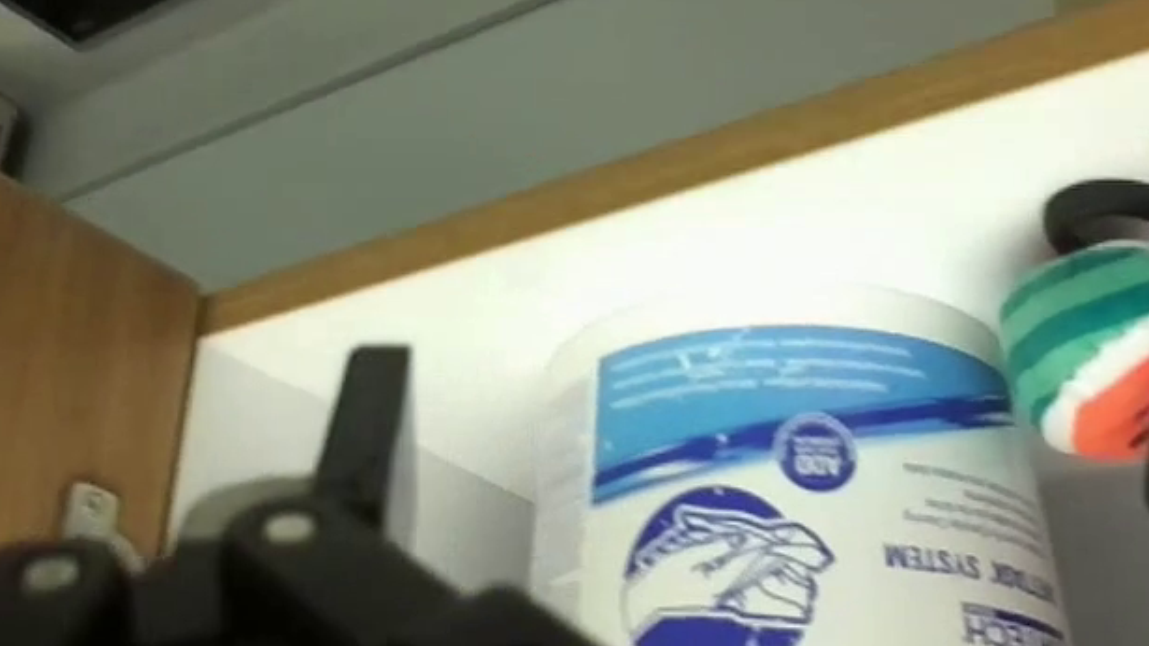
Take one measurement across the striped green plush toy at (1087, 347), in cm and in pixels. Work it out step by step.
True size ≈ 6.3 cm
Opposite edges: (1040, 437), (1144, 241)
Size in pixels = √((1144 − 1040)² + (437 − 241)²) = 222 px
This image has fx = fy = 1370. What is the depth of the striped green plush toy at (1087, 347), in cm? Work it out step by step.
Distance from the camera = focal length × true size ÷ size in pixels = 1370 × 6.3 ÷ 222 = 38.9 cm
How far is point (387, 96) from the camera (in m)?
1.053
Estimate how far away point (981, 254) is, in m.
0.411
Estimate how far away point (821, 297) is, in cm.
42.5
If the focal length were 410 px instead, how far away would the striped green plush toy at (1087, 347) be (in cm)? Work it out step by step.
Distance from the camera = focal length × true size ÷ size in pixels = 410 × 6.3 ÷ 222 = 11.6 cm
